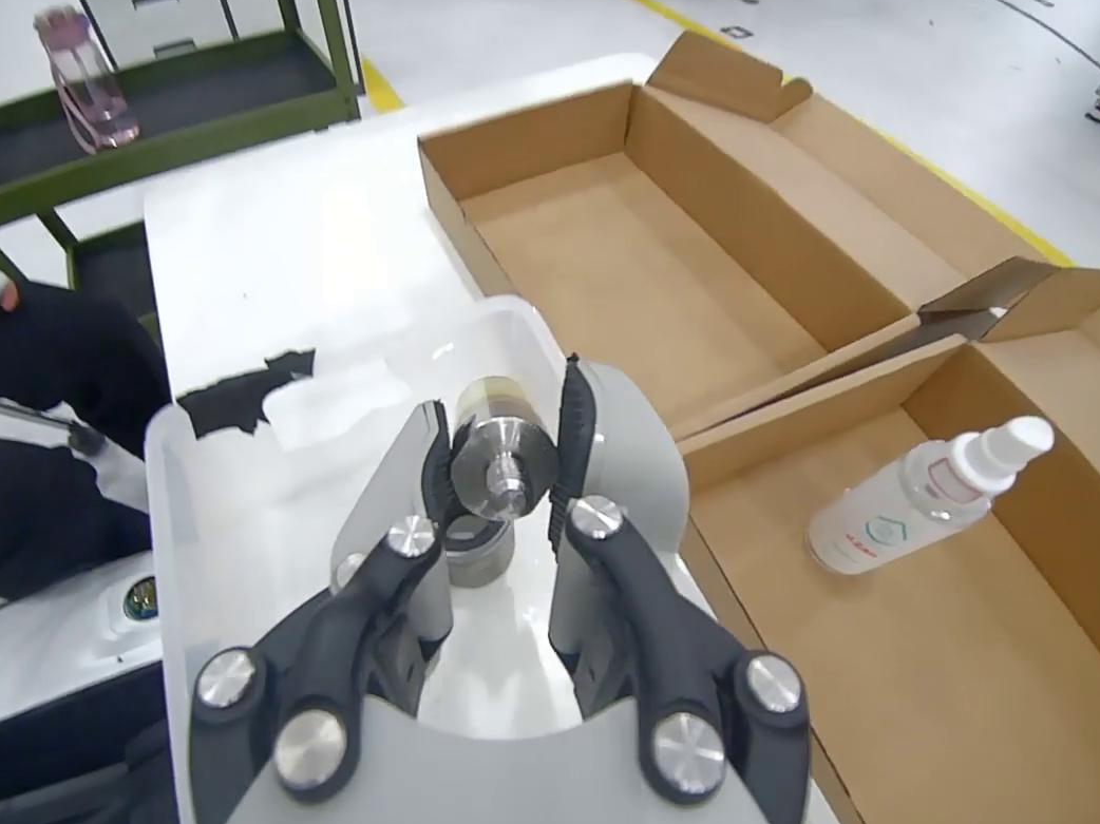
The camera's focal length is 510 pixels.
**Is it wrong to say the silver cylinder located at (x=509, y=437) isn't to the left of the white cap located at (x=991, y=460)?**
yes

**Sorting objects by depth in ascending order, with depth measured from the camera, which comes last, the spray bottle located at (x=941, y=487) or the silver cylinder located at (x=509, y=437)?**
the spray bottle

**Starting at the camera, which would the arm touch after the longer straight move, the silver cylinder located at (x=509, y=437) or the spray bottle located at (x=941, y=487)?**
the spray bottle

**If a printed copy of the photo were rotated by 180 degrees once, where would the white cap located at (x=991, y=460) be, left or right?**
left

**Measuring horizontal pixel position from the image's left edge, is the spray bottle located at (x=941, y=487) farther from that edge than the silver cylinder located at (x=509, y=437)?**
yes

